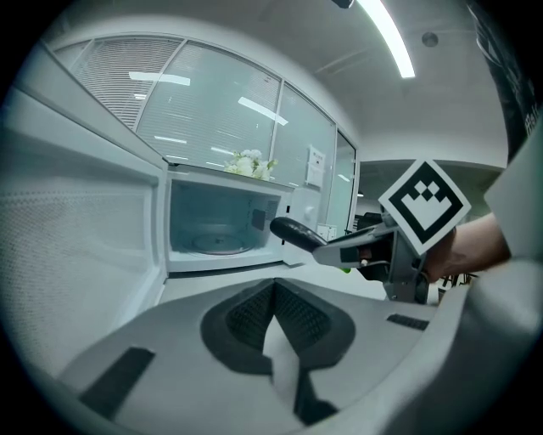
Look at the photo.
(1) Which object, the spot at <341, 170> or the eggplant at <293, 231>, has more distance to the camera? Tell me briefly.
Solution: The spot at <341, 170> is farther.
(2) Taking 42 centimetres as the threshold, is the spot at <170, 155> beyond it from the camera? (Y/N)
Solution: Y
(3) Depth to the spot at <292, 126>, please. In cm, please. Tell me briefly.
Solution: Close to 118.3 centimetres.
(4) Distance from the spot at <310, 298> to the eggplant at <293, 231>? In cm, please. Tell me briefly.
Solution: I get 14.5 centimetres.
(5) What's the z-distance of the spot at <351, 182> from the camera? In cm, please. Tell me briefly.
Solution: About 222.4 centimetres.
